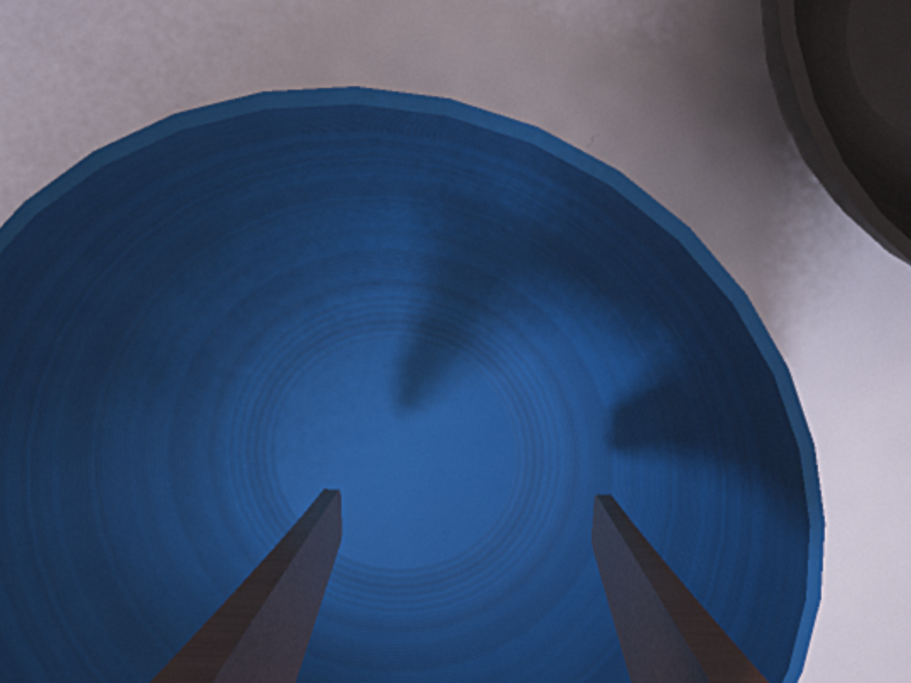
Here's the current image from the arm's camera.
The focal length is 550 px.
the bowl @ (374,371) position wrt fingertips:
0.029 metres to the left, 0.025 metres up, 0.042 metres forward.
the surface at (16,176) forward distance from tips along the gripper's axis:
0.049 metres.
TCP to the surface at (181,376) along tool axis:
0.029 metres.
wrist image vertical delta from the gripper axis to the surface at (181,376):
0.027 metres up.
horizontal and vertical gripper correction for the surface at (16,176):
0.138 metres to the left, 0.084 metres up.
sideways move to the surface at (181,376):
0.083 metres to the left.
